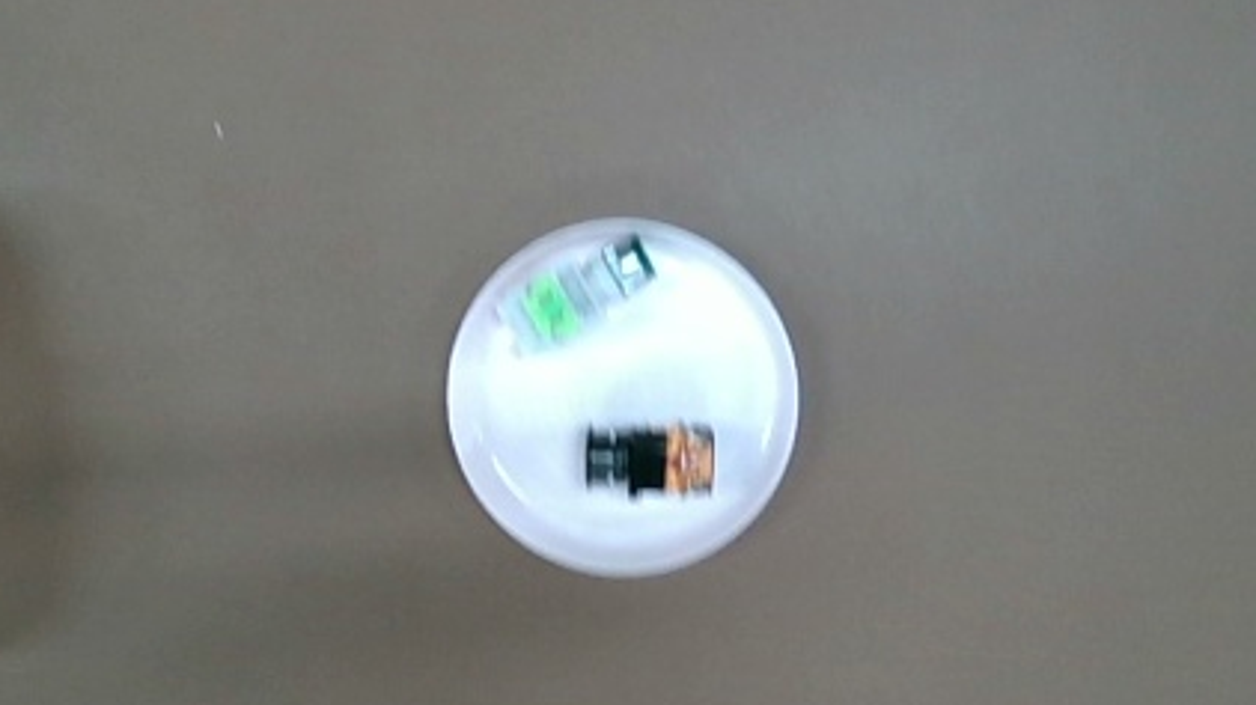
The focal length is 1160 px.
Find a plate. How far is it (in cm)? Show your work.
Position in the image: (694, 346)
Edge pixels: (497, 272), (748, 523)
Span in the image = sqrt((748 - 497)^2 + (523 - 272)^2) = 355 px
Real span ≈ 18.6 cm
Depth = focal length * real span / span in the image = 1160 * 18.6 / 355 = 60.8 cm
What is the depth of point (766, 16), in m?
0.606
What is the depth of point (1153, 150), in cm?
60.3
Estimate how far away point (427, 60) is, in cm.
61.3
